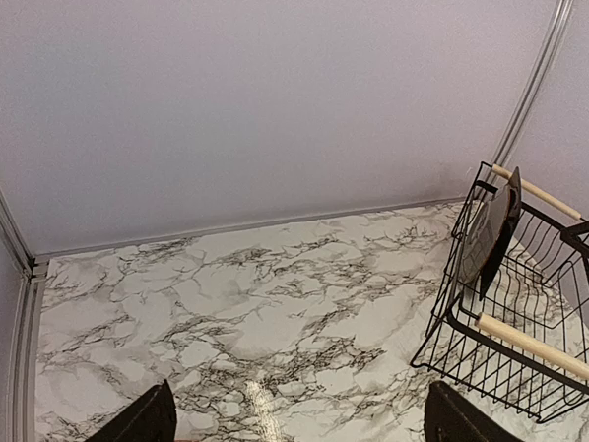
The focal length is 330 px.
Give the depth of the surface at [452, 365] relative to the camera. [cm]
Roughly 48.0 centimeters.

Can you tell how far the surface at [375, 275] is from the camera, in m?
Roughly 0.613 meters.

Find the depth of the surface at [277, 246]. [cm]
Roughly 63.4 centimeters.

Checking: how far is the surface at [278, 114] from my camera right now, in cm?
Roughly 54.7 centimeters.

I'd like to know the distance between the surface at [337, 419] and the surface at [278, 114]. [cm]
Roughly 48.5 centimeters.

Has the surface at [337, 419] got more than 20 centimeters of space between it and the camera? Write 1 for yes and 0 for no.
1

